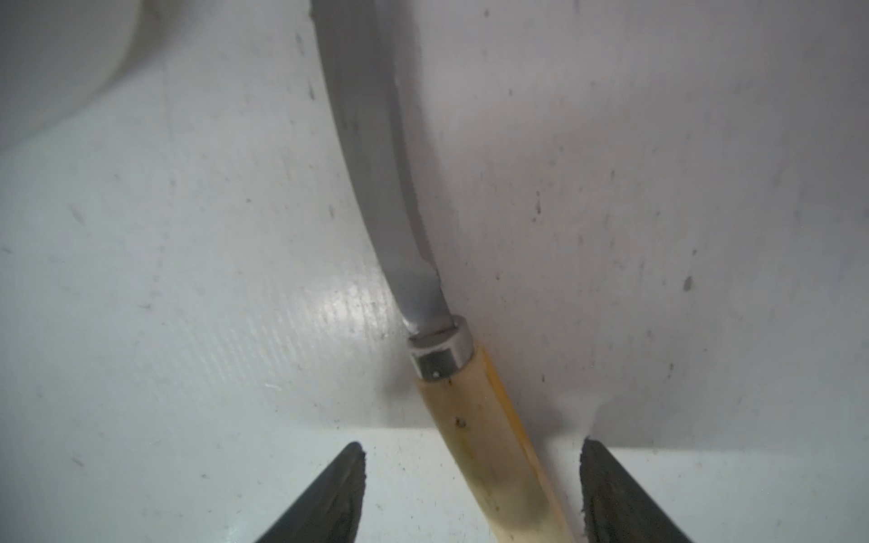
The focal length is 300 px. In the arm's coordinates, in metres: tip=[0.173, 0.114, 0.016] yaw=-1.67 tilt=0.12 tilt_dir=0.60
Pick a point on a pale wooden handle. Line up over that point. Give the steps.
Pale wooden handle: pixel (474, 413)
Spot straight below the gripper: (455, 454)
Error right in the image ~ 0.006 m
Error up in the image ~ 0.025 m
Image right, in the arm's axes = (cos(yaw), sin(yaw)) = (cos(-1.67), sin(-1.67)) = (-0.099, -0.995)
Image up, in the arm's axes = (-sin(yaw), cos(yaw)) = (0.995, -0.099)
Move = error right * image right + error up * image up = 0.006 * (-0.099, -0.995) + 0.025 * (0.995, -0.099) = (0.024, -0.008) m
New position = tip + move = (0.173, 0.114) + (0.024, -0.008) = (0.197, 0.106) m
Distance to move = sqrt(0.024**2 + (-0.008)**2) = 0.025 m
Lined up before the move (within 0.02 m)? 0.025 >= 0.02, so no
